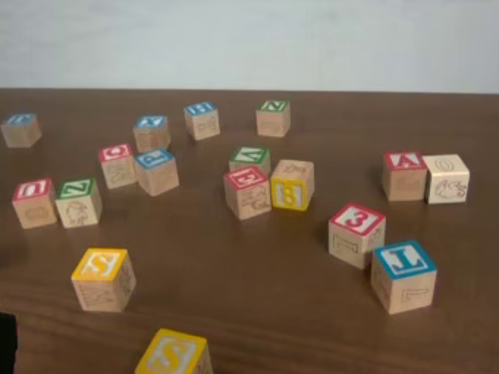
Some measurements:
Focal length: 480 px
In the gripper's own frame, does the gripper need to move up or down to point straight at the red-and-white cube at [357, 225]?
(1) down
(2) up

1

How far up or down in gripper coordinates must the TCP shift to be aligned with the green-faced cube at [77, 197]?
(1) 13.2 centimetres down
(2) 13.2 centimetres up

1

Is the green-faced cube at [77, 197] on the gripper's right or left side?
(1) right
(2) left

2

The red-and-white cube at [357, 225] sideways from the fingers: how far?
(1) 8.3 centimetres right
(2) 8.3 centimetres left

1

